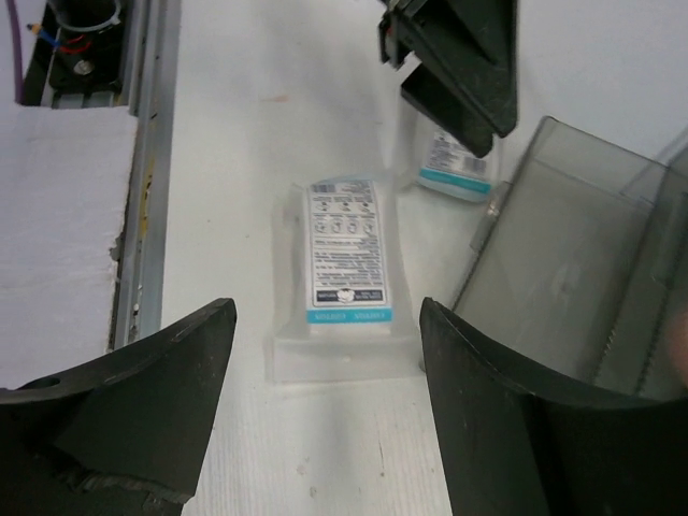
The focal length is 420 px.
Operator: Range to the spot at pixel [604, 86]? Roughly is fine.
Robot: ~18 inches
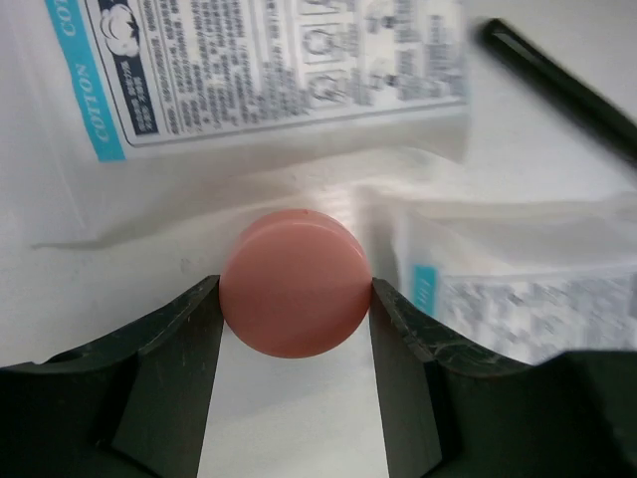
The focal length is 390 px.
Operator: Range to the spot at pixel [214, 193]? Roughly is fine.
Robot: ~6 inches
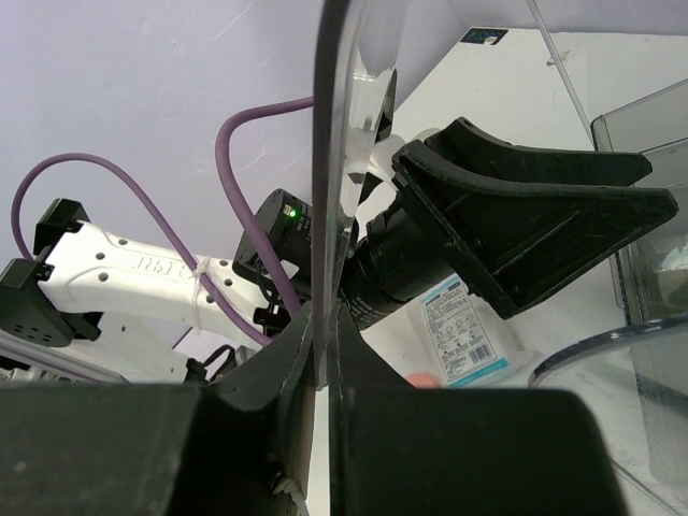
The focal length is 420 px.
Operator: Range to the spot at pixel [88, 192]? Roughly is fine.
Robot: ~29 inches
